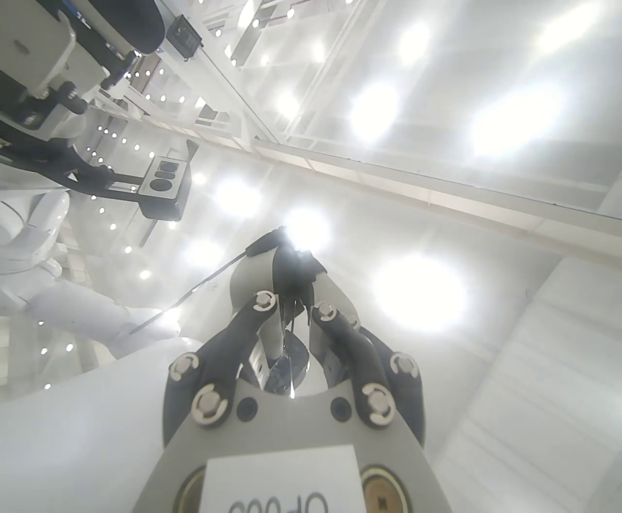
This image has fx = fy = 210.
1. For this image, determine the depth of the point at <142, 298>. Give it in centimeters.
458.8 centimeters
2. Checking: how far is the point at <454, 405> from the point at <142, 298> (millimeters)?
5396 millimeters
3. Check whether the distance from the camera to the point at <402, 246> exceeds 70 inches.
Yes
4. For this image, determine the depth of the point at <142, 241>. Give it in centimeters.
525.8 centimeters
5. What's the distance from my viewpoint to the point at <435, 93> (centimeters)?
266.0 centimeters
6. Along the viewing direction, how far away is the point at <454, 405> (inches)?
70.5 inches
